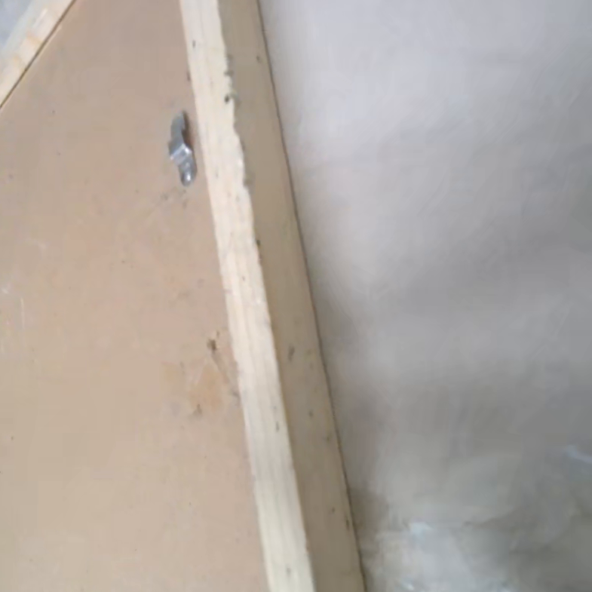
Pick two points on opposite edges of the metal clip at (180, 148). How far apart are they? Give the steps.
Real size ≈ 2.3 cm
Opposite edges: (174, 119), (188, 186)
Apparent size = √((188 - 174)² + (186 - 119)²) = 68 px
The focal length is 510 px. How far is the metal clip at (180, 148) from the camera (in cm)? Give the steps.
Depth = focal length · real size / apparent size = 510 · 2.3 / 68 = 17.2 cm
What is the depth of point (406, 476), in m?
0.121
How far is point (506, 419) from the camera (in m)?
0.107
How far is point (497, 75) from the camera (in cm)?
11.1
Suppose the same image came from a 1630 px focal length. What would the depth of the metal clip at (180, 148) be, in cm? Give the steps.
Depth = focal length · real size / apparent size = 1630 · 2.3 / 68 = 55.1 cm
